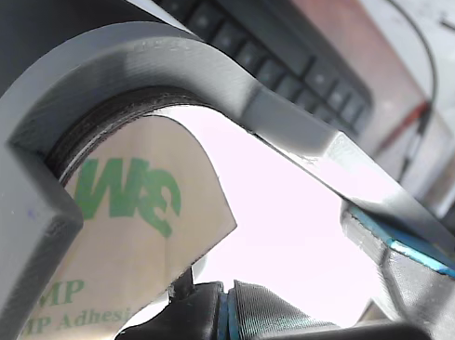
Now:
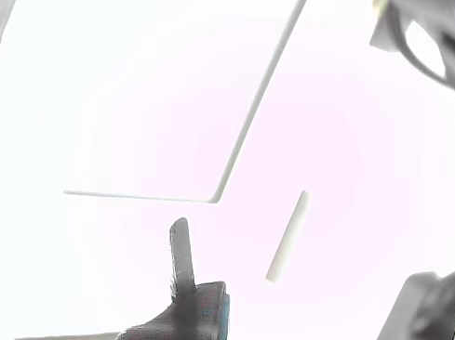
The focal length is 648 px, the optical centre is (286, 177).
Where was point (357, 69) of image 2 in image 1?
out of view
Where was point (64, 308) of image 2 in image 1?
out of view
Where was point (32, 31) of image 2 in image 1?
out of view
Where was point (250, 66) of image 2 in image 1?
out of view
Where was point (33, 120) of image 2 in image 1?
out of view
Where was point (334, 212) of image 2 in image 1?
out of view
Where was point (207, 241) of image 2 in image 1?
out of view
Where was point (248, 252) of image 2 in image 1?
out of view
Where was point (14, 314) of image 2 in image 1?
out of view
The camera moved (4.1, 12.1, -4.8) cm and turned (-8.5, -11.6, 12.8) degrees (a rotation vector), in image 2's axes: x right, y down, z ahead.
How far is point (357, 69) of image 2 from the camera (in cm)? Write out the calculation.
Match in image 1: out of view, so can't triangulate
Depth ≈ 28.7 cm
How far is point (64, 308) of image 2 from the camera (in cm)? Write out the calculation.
Match in image 1: out of view, so can't triangulate
Depth ≈ 22.9 cm
